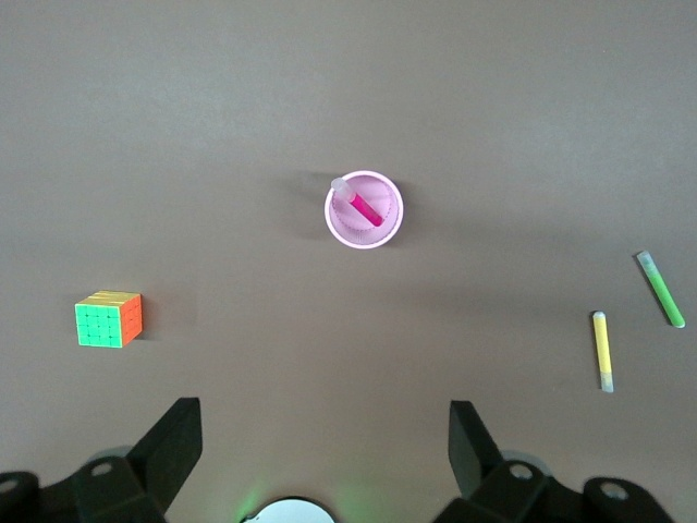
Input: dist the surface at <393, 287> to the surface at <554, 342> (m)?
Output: They're about 0.260 m apart.
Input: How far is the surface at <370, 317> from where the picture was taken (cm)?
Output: Its depth is about 62.0 cm.
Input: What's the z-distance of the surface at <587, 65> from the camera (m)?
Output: Roughly 0.535 m from the viewpoint.
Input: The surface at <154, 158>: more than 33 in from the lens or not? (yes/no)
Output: No
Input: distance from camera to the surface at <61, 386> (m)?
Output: 0.647 m.
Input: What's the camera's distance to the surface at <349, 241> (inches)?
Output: Somewhere near 19.8 in.
